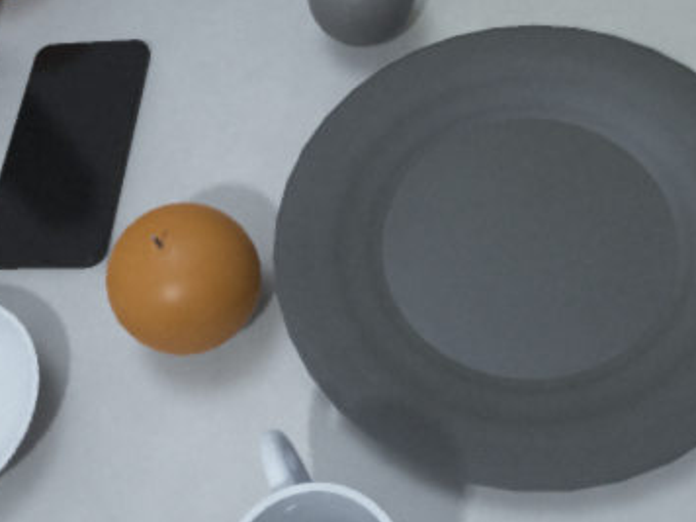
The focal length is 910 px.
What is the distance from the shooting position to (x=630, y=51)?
496 mm

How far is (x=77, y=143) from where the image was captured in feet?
1.786

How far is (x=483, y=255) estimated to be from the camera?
0.472 metres

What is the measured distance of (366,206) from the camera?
0.493 metres

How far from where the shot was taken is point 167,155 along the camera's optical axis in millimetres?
540

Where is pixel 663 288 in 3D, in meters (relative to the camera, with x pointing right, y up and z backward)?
(0.157, -0.014, -0.447)

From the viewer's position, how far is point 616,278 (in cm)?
45.4

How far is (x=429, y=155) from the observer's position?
50.4 centimetres

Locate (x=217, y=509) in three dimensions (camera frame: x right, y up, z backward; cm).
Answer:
(-6.1, -11.7, -44.3)

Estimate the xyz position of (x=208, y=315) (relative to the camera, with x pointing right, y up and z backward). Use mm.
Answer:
(-65, -25, -430)

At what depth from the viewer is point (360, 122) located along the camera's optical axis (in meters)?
0.509

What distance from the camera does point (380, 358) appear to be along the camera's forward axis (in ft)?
1.475
